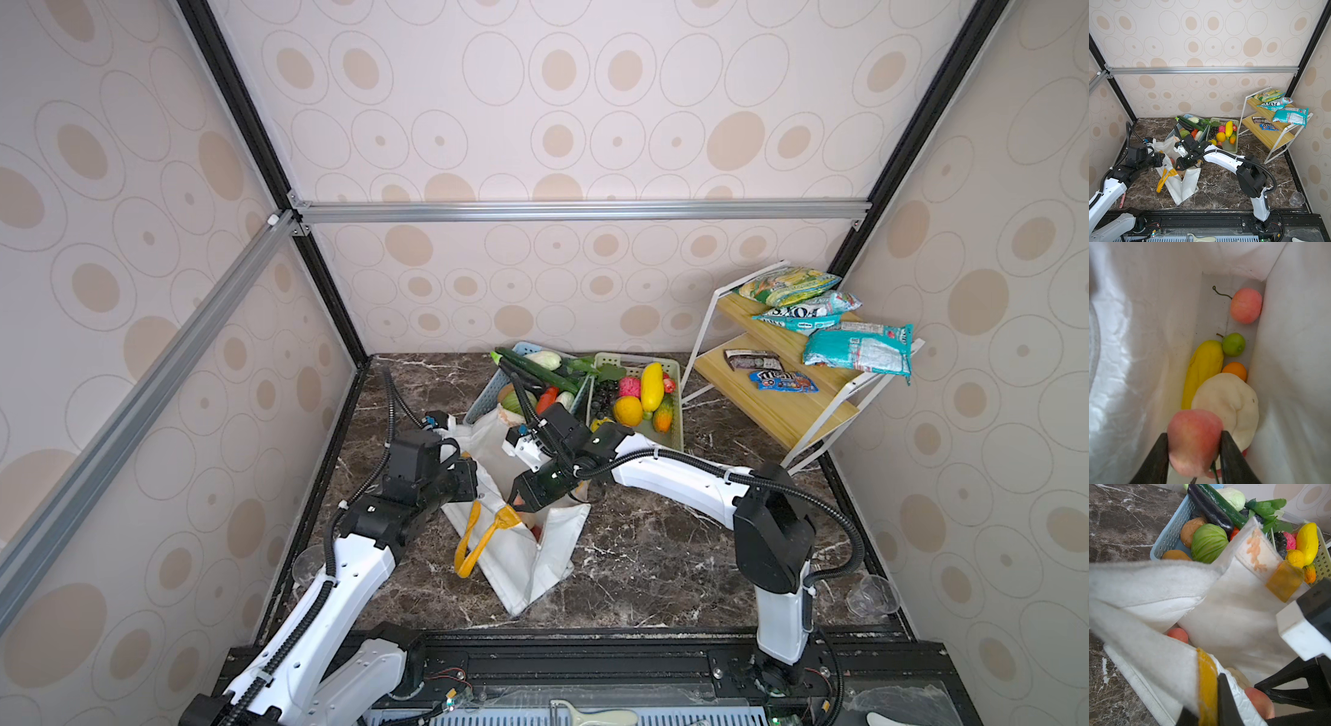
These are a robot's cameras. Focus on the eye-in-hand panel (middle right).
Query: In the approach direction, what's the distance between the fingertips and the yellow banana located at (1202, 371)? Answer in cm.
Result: Approximately 9.2 cm.
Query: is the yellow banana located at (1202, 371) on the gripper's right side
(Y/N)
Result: Y.
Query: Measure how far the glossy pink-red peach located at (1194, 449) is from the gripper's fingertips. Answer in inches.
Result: Approximately 0.7 in.
